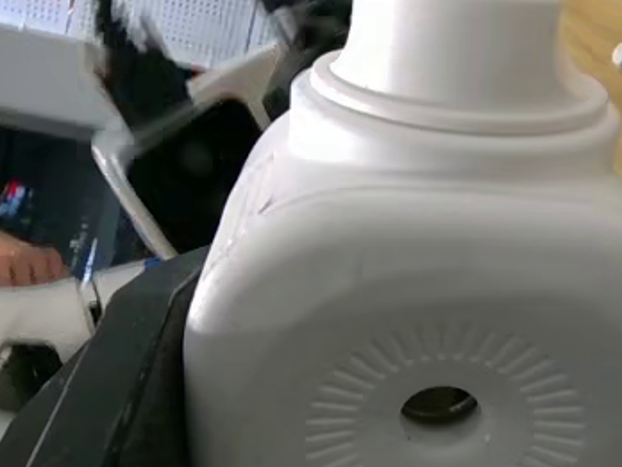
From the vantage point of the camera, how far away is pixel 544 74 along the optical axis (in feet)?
0.22

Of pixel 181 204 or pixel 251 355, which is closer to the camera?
pixel 251 355

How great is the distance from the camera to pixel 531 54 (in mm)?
65

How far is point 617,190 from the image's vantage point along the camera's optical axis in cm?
7.1

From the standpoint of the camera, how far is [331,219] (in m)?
0.07

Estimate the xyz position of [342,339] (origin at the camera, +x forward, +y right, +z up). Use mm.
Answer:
(69, 3, -10)

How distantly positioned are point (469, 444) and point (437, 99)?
0.04 m

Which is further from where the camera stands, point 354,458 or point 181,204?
point 181,204

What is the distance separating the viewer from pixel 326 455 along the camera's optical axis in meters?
0.08

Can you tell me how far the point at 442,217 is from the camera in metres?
0.07

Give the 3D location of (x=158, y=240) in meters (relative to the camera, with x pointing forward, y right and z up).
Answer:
(0.218, -0.047, -0.002)

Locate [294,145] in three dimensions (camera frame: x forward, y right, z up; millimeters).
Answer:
(79, -2, 10)

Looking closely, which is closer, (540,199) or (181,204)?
(540,199)

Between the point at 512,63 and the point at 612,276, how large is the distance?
0.02 meters

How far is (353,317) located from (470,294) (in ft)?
0.04

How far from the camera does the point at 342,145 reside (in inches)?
2.81

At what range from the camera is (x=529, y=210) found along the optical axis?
0.07 meters

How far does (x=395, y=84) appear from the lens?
0.226ft

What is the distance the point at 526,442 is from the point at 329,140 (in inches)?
1.55

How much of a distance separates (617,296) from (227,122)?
160mm

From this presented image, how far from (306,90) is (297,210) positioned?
0.059ft
